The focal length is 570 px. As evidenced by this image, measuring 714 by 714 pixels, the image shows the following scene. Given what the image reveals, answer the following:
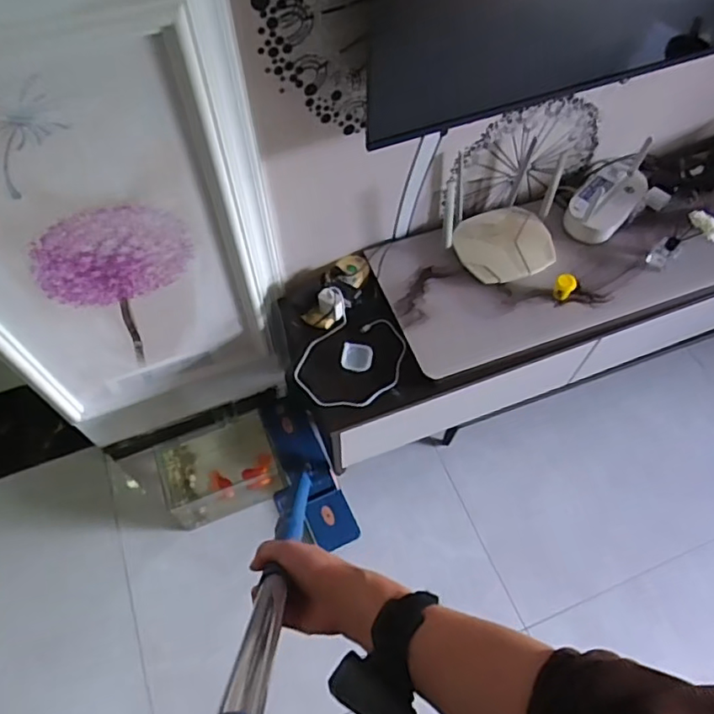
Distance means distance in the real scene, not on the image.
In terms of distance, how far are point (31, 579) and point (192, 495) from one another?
410 millimetres

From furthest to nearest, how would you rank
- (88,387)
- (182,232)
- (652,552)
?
(652,552)
(88,387)
(182,232)

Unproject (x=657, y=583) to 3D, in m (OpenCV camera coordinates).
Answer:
(0.687, 0.517, 1.307)

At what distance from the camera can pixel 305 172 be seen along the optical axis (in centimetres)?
100.3

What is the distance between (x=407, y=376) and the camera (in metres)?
1.105

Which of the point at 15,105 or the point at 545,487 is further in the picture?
the point at 545,487

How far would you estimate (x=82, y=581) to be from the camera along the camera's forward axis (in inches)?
51.58

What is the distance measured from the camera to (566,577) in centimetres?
130.9

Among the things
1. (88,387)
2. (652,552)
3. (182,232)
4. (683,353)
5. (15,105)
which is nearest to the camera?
(15,105)

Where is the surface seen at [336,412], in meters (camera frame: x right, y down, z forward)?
(-0.040, 0.108, 1.117)

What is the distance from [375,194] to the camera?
3.655 ft

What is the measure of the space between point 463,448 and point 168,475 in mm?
727

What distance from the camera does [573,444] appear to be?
147.0 cm

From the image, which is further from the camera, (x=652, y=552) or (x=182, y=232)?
(x=652, y=552)

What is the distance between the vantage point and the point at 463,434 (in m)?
1.456

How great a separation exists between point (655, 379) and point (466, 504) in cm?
65.7

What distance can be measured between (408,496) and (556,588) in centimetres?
39.1

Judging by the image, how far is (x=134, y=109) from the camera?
738 mm

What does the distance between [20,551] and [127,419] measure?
41.1cm

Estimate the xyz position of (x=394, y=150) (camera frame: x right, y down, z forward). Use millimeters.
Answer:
(69, -381, 1053)

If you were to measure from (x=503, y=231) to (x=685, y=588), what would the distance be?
0.913m

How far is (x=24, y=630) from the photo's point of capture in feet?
4.140

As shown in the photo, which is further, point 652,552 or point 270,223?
point 652,552
